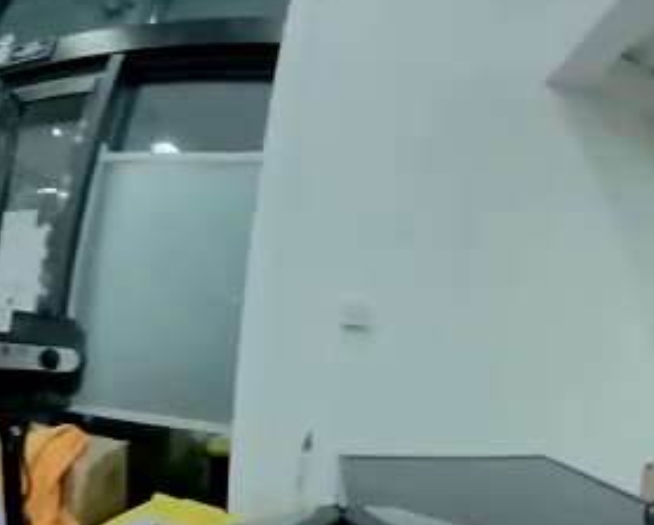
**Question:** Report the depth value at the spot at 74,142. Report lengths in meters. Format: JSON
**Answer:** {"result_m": 1.650}

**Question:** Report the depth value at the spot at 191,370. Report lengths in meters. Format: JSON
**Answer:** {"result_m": 1.417}

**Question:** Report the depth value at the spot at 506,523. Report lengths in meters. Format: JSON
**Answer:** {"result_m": 0.431}

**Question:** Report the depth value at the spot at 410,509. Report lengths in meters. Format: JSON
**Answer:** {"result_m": 0.500}

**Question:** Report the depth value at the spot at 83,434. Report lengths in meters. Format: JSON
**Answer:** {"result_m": 1.053}

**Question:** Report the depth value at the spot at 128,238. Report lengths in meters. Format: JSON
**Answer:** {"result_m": 1.559}

